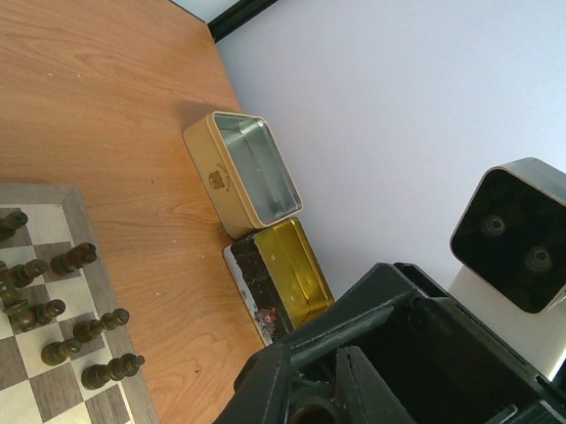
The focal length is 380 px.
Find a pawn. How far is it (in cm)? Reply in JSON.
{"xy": [55, 352], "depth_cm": 26.1}
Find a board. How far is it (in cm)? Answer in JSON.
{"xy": [55, 422], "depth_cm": 25.6}
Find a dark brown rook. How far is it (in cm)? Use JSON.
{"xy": [79, 256], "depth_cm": 28.4}
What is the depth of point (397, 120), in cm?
72.0
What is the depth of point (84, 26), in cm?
45.5
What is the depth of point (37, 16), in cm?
39.9
